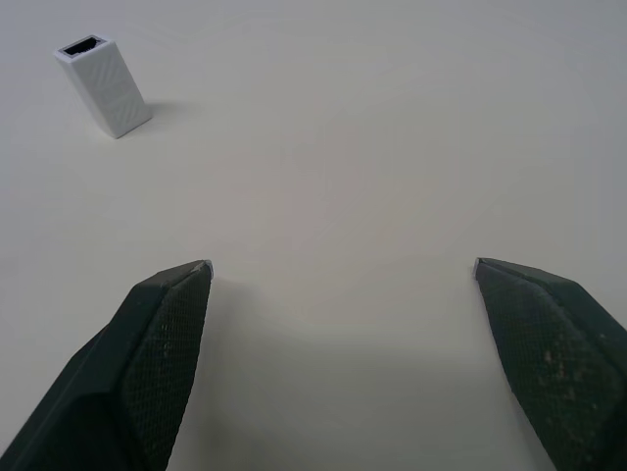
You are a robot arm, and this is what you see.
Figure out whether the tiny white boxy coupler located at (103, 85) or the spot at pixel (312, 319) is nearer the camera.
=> the spot at pixel (312, 319)
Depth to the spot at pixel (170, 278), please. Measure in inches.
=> 3.1 in
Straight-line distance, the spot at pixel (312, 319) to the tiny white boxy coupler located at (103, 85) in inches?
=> 4.7 in
